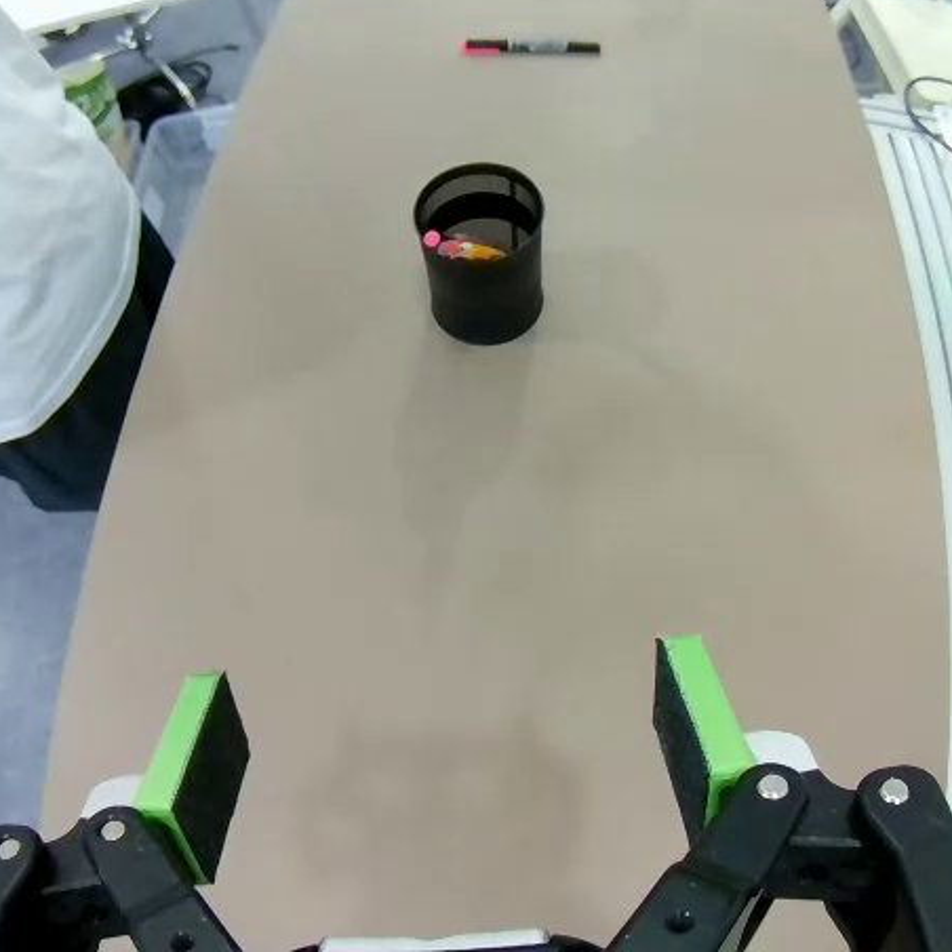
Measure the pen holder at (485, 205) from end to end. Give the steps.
Actual span ≈ 12.4 cm
Opposite edges: (479, 165), (479, 344)
Span in pixels = 344 - 165 = 179 px
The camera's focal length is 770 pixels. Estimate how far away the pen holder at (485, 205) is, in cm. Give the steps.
Depth = focal length * actual span / span in pixels = 770 * 12.4 / 179 = 53.3 cm
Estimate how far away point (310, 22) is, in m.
0.71
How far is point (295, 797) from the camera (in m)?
0.44
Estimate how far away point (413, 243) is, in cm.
57.9
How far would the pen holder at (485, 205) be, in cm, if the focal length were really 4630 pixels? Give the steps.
Depth = focal length * actual span / span in pixels = 4630 * 12.4 / 179 = 320.7 cm
